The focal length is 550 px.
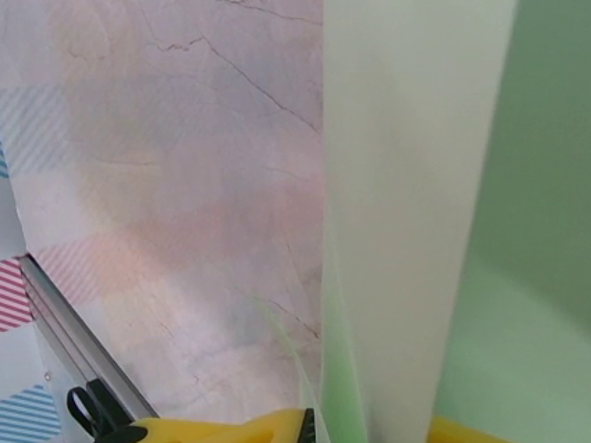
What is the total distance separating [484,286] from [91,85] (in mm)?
229

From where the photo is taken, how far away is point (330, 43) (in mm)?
132

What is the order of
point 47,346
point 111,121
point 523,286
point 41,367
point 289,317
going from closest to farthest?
point 523,286, point 289,317, point 111,121, point 47,346, point 41,367

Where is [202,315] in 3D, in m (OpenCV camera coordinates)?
(-0.041, 0.042, 0.246)

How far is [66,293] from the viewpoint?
0.461 meters

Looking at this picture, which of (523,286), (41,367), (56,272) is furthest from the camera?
(41,367)

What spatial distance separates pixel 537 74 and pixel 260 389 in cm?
16.7

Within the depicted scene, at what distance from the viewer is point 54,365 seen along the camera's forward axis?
58.3cm

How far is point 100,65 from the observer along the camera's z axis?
0.853 feet

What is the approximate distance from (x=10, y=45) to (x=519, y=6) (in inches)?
14.83

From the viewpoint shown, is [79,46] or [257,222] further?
[79,46]

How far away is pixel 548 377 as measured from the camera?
0.109 metres

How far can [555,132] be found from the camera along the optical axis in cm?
9.4

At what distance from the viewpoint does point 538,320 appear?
0.352 feet

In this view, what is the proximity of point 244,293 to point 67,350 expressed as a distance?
373 millimetres

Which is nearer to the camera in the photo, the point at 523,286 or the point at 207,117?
the point at 523,286

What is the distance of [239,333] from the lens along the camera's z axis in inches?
8.71

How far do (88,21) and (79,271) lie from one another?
0.659 feet

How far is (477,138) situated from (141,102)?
171 mm

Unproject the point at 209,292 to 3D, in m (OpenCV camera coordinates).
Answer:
(-0.036, 0.030, 0.234)

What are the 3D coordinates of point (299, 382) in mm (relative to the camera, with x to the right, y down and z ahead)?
(2, 57, 192)

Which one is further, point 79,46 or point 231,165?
point 79,46

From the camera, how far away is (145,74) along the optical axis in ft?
0.739
